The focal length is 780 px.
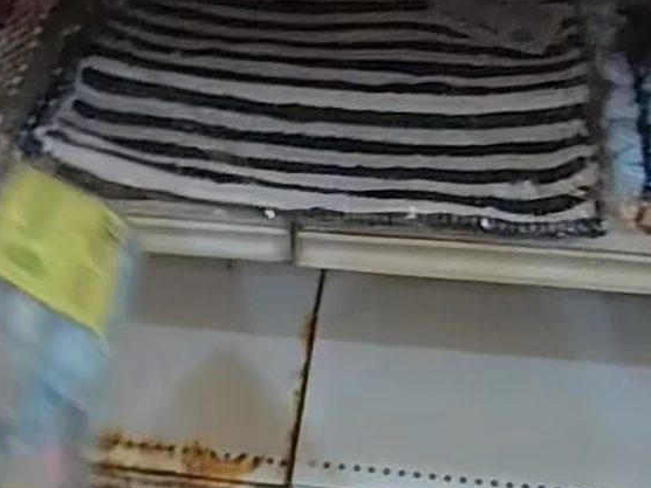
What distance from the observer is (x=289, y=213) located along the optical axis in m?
0.530

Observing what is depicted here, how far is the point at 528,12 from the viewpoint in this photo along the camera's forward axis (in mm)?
631

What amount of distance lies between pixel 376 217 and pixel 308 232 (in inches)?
2.14

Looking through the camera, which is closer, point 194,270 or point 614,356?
point 614,356

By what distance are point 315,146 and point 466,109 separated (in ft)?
0.389

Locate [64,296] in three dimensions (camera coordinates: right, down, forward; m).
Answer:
(-0.114, 0.023, 0.338)

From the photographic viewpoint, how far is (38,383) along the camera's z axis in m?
0.280

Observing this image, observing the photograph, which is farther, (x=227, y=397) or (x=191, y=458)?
(x=227, y=397)

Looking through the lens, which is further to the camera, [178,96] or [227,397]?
[227,397]

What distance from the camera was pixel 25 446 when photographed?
0.252 m

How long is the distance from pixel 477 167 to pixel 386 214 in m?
0.079

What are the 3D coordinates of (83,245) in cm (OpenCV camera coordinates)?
(-11.7, 0.0, 37.5)

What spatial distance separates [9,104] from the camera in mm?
547

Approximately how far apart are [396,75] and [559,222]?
0.188 metres

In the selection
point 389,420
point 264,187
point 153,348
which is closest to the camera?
point 264,187

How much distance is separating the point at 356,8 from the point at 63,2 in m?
0.241

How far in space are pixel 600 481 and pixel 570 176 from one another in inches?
10.68

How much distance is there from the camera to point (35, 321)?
1.021ft

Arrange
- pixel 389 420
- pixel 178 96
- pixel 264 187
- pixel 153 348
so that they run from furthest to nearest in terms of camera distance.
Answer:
1. pixel 153 348
2. pixel 389 420
3. pixel 178 96
4. pixel 264 187

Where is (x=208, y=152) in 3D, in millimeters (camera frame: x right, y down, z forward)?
(-83, -66, 552)

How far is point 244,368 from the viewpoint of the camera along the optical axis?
2.510ft

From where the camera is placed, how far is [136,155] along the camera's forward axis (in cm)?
54.6

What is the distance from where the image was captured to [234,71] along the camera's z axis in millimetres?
628
